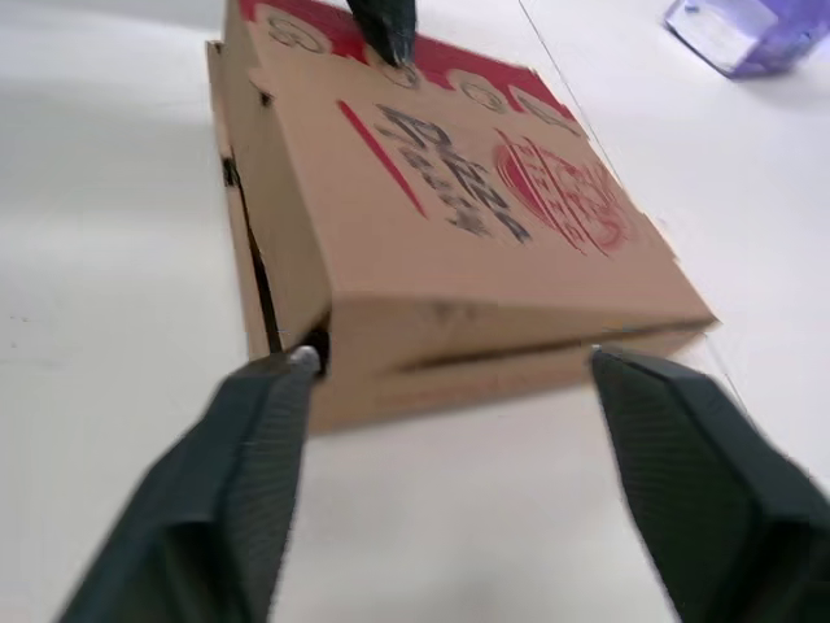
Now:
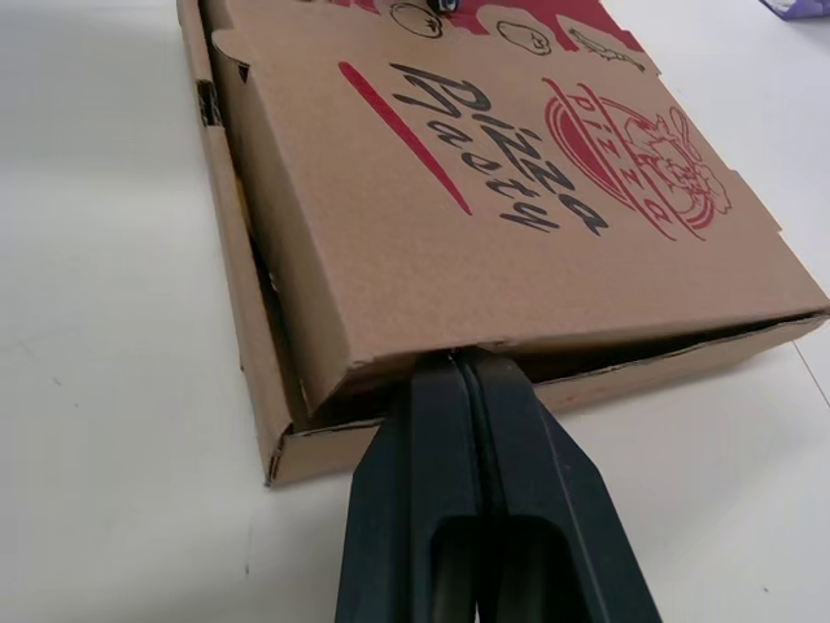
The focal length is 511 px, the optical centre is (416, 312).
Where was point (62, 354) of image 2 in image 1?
[116, 355]
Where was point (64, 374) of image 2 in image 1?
[116, 368]
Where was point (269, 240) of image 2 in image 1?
[264, 263]
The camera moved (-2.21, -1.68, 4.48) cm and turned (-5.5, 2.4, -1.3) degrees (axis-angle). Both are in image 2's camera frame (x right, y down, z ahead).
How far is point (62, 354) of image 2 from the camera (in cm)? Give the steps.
Same point in image 1: (116, 355)
Lens distortion: small
Without the rotation = (116, 355) rotated by (5.5, -2.4, 1.3) degrees = (87, 299)
Parallax in y = 299 − 354 = -55 px
Pixels from centre = 299 − 312 = -13 px
Depth = (focal length × move down − pixels from centre × move ahead) / parallax = (511 × (-1.68) − (-13) × 4.48) / (-55) = (-858.48 − (-58.24)) / (-55) = -800.24 / (-55) = 14.5 cm
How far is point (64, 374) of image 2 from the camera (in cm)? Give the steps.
Same point in image 1: (116, 368)
Lens distortion: small
Without the rotation = (116, 368) rotated by (5.5, -2.4, 1.3) degrees = (88, 312)
Parallax in y = 312 − 374 = -62 px
Pixels from centre = 312 − 312 = 0 px
Depth = (focal length × move down − pixels from centre × move ahead) / parallax = (511 × (-1.68) − 0 × 4.48) / (-62) = (-858.48 − 0) / (-62) = -858.48 / (-62) = 13.8 cm
